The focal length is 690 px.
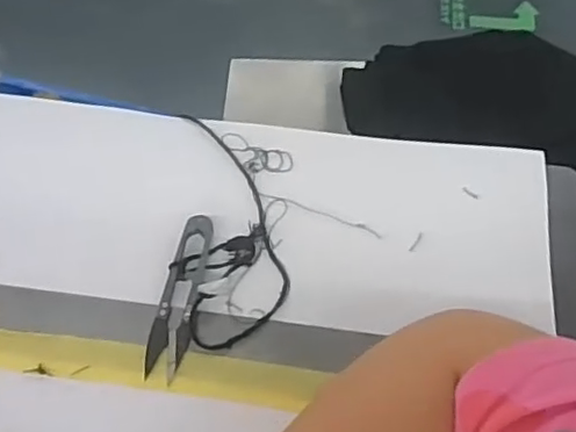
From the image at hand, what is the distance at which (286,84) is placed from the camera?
0.827 m

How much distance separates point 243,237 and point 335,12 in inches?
54.28

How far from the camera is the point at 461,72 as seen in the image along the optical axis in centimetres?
81.6

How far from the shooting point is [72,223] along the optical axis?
1.453 feet

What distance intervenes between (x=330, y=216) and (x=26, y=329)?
0.641 feet

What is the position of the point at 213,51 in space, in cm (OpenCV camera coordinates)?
(-18.7, -41.1, 171.8)

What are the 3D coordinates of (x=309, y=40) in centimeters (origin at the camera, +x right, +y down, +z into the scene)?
(5.3, -43.6, 170.8)

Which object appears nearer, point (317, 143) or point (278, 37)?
point (317, 143)

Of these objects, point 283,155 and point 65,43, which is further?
point 65,43

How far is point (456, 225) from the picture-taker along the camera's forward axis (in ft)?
1.435

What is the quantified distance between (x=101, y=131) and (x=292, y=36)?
130.5 cm

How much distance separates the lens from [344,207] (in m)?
0.442

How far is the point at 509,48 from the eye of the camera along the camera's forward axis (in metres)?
0.819

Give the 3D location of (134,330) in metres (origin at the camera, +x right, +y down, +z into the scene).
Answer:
(-0.088, 0.066, 0.394)

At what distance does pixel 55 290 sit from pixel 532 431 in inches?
10.71

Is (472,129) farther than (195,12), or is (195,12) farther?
(195,12)

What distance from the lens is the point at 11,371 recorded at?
381 mm

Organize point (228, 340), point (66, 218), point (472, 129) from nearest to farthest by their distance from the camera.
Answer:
1. point (228, 340)
2. point (66, 218)
3. point (472, 129)

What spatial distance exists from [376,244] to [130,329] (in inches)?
6.20

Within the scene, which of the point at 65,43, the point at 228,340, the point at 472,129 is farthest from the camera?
the point at 65,43

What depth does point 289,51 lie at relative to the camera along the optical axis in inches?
67.64

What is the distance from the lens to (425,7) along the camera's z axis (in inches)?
66.43

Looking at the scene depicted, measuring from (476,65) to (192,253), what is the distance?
1.726ft
